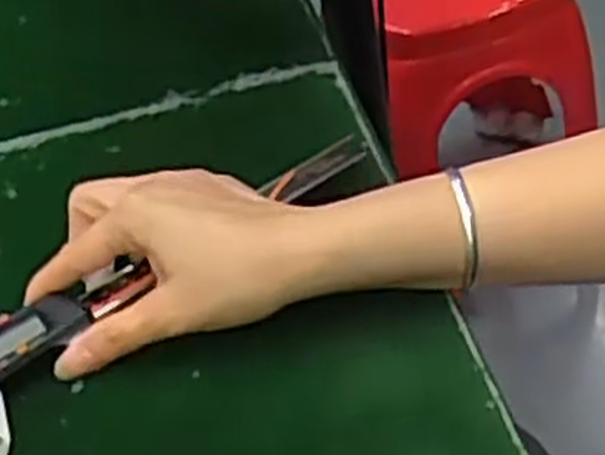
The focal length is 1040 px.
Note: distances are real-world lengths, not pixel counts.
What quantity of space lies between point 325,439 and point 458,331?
7.4 centimetres

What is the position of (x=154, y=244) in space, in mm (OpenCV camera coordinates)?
(-62, 7, 452)

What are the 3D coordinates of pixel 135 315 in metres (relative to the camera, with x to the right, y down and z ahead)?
(-0.071, 0.038, 0.457)

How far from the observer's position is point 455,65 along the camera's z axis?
1199 mm

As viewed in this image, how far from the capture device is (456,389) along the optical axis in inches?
16.82

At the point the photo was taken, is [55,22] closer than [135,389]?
No

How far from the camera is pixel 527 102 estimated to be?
161.7 centimetres

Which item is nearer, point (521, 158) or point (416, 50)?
point (521, 158)

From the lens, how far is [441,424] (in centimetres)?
41.6

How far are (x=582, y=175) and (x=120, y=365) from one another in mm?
217

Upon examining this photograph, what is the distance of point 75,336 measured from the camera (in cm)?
46.8

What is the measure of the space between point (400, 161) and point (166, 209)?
84.3cm

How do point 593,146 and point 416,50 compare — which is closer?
point 593,146

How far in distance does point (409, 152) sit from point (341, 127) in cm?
69.0

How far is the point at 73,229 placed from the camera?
1.611ft

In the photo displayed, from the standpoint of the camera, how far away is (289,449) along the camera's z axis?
0.427m

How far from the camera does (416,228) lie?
441 mm

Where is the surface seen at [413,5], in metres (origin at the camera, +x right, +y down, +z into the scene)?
(0.142, -0.283, 1.327)

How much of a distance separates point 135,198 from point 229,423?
0.106 m

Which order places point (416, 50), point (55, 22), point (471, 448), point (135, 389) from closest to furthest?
point (471, 448)
point (135, 389)
point (55, 22)
point (416, 50)

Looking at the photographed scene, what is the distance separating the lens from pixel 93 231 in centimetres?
47.4

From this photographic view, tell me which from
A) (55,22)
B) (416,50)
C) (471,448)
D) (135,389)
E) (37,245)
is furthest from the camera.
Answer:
(416,50)

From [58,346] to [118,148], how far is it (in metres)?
0.155
